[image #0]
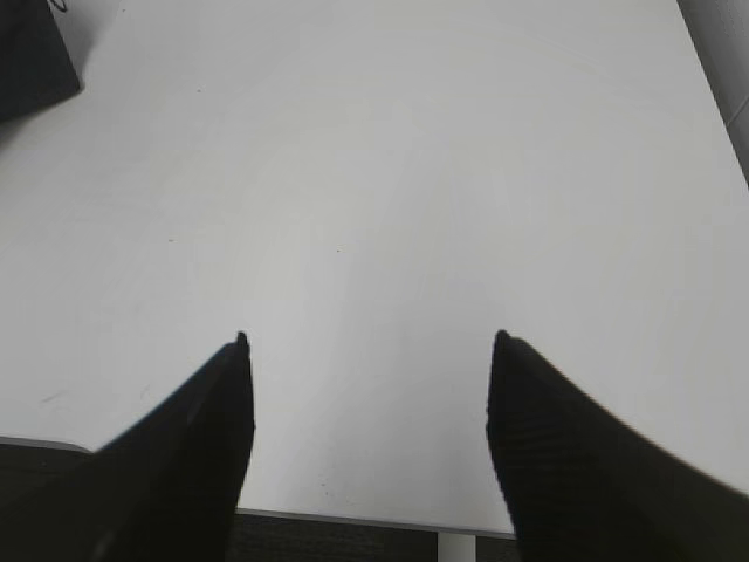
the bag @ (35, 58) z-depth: 43.1 cm
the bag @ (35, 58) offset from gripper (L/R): 24.3 cm left
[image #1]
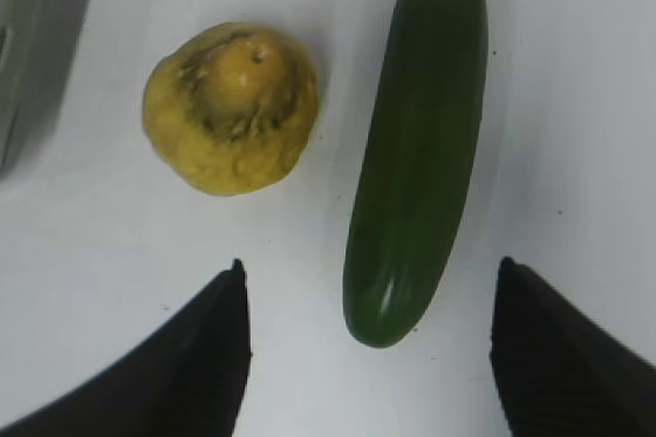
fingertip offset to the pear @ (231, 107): 4.8 cm left, 1.3 cm up and 9.8 cm forward
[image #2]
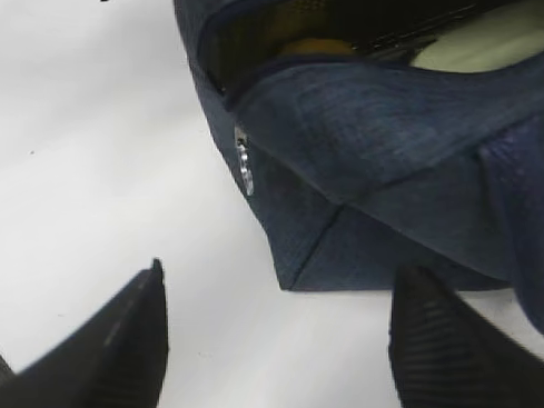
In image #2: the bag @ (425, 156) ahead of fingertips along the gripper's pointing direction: 3.0 cm
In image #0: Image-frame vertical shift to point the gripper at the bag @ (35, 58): up
